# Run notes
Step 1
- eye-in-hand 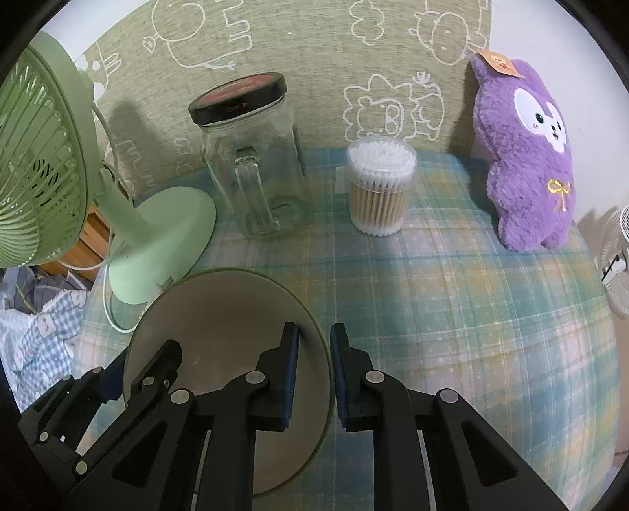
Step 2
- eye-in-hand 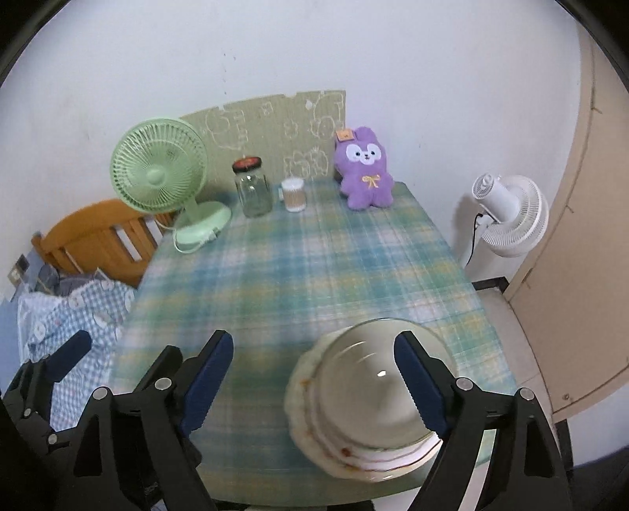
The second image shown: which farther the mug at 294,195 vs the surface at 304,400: the mug at 294,195
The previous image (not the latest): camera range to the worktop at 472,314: 16.4 centimetres
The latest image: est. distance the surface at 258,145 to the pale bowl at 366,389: 62.1 centimetres
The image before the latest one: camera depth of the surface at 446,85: 18.3 centimetres
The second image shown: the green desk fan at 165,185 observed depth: 38.9 centimetres
